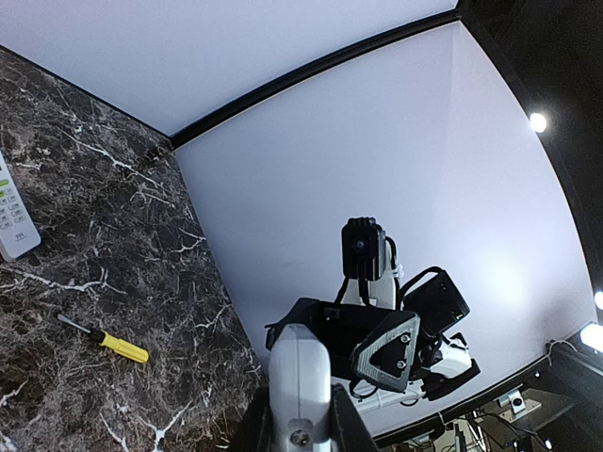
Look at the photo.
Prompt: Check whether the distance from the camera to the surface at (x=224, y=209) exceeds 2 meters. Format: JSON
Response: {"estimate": false}

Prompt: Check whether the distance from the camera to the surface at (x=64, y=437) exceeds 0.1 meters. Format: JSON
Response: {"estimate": true}

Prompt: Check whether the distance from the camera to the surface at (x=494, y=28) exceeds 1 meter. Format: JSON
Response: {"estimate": true}

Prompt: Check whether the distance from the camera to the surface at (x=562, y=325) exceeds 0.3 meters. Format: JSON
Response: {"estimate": true}

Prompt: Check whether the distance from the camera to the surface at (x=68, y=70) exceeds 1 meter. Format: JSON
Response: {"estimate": false}

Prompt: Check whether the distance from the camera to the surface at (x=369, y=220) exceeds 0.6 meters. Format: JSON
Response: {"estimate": false}

